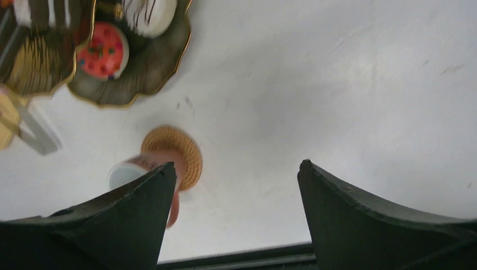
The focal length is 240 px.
### Between the cup seen at column 134, row 167 and the image centre, which has the smaller pixel x-coordinate, the centre or the object?
the object

### In standard image coordinates, is the x value of the cup seen at column 134, row 167 less than half the image width?
yes

